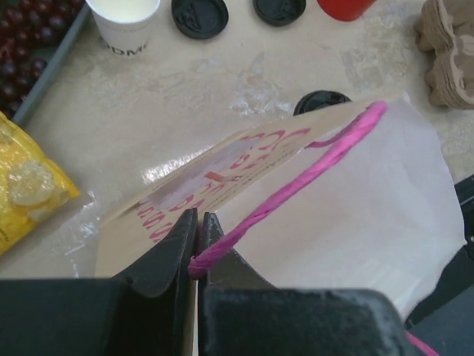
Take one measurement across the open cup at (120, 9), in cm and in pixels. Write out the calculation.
True size ≈ 7.6 cm
Edge pixels: (91, 9), (158, 9)
Size in pixels = 158 - 91 = 67 px
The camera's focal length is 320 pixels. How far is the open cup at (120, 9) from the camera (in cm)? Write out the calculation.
Depth = focal length · true size / size in pixels = 320 · 7.6 / 67 = 36.3 cm
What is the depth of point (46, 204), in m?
0.347
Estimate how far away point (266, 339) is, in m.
0.029
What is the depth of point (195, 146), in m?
0.468
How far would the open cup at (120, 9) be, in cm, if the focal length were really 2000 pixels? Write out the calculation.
Depth = focal length · true size / size in pixels = 2000 · 7.6 / 67 = 226.9 cm
